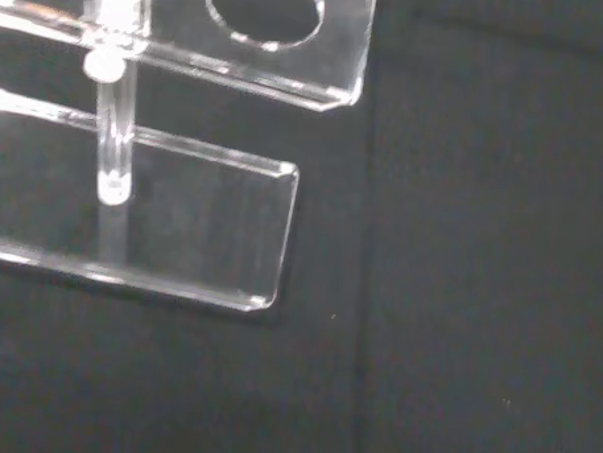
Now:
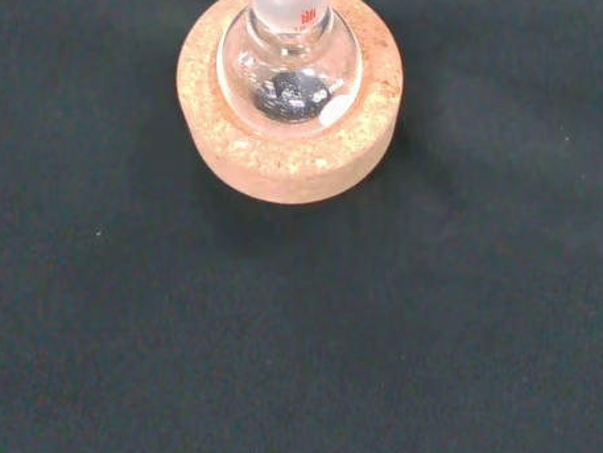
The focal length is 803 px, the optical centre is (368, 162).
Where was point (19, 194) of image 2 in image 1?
out of view
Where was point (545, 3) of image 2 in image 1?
[12, 366]
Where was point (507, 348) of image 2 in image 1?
out of view
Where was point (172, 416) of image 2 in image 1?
out of view
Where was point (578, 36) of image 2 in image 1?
[39, 394]
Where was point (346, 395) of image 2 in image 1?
out of view
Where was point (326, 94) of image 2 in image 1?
out of view
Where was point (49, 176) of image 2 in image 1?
out of view
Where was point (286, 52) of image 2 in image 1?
out of view
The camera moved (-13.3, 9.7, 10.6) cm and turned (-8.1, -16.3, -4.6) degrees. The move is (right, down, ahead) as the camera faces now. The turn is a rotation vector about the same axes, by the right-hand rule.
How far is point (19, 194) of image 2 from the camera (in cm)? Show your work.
Match in image 1: out of view, so can't triangulate
Estimated depth ≈ 29.0 cm
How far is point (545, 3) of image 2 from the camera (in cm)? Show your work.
Match in image 1: (12, 366)
Lens distortion: small
Corrected for the turn = (12, 366) rotated by (8.1, 16.3, 4.6) degrees = (257, 219)
Parallax in x = 257 − 545 = -288 px
Pixels from centre = 257 − 368 = -111 px
Depth = (focal length × move right − pixels from centre × move ahead) ÷ parallax = (803 × (-13.3) − (-111) × 10.6) ÷ (-288) = (-10679.9 − (-1176.6)) ÷ (-288) = -9503.3 ÷ (-288) = 33.0 cm
